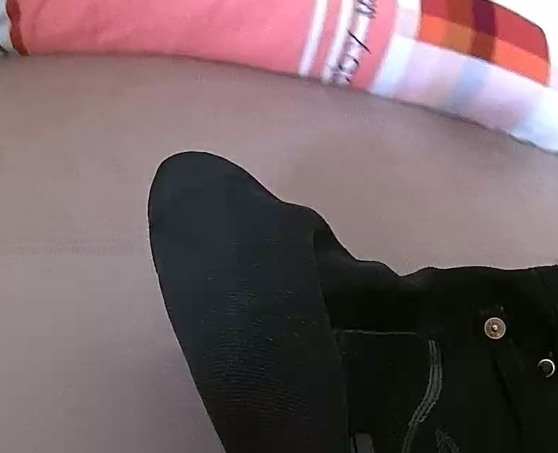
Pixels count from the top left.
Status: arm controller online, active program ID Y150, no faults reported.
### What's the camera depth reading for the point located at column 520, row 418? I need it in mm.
~144 millimeters.

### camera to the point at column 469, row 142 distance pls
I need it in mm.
~449 millimeters.

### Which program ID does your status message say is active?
My status message says the active program ID is Y150.

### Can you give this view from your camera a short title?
Black garment on a plain surface

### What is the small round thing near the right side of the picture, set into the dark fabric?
A metal snap or button

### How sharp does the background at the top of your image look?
Soft and a bit blurry

